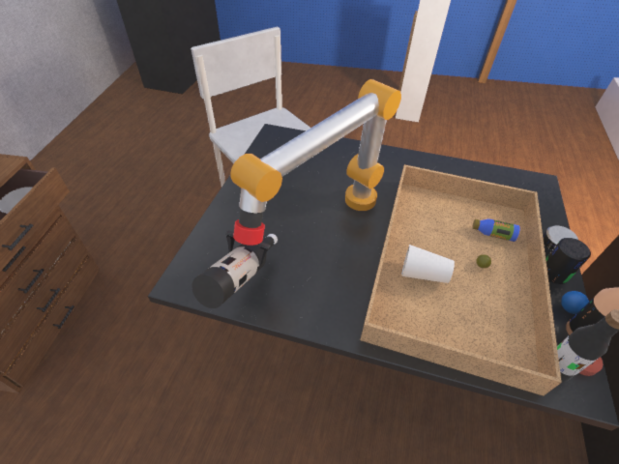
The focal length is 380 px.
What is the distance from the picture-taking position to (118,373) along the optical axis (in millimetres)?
1485

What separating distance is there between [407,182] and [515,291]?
46.8 centimetres

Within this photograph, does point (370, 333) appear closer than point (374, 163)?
Yes

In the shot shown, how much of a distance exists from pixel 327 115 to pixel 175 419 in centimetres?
219.6

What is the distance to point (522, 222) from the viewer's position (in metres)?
1.152

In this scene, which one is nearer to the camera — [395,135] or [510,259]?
[510,259]

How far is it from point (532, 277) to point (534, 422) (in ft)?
2.451

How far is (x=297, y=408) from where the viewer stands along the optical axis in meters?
1.412

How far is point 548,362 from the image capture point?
0.805 metres

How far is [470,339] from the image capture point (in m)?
0.888

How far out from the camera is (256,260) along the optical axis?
2.869 ft

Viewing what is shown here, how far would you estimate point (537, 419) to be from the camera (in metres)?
1.405

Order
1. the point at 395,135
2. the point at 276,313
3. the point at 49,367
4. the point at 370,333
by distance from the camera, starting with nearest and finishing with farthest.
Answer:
the point at 370,333 < the point at 276,313 < the point at 49,367 < the point at 395,135

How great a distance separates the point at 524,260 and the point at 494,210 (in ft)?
0.657

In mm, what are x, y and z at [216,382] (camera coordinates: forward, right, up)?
(1470, -363, -584)

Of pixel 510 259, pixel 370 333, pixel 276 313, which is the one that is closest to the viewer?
pixel 370 333

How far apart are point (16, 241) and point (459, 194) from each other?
1.392 metres

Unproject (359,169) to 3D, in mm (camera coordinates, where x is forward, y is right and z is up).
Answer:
(1088, 143, 179)

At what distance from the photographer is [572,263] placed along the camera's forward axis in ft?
3.078

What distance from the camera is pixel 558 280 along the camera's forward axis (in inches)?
39.03

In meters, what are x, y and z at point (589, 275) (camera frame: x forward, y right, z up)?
(1.554, 1.150, -0.181)

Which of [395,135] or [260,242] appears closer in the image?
[260,242]

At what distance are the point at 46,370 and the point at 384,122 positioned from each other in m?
1.564
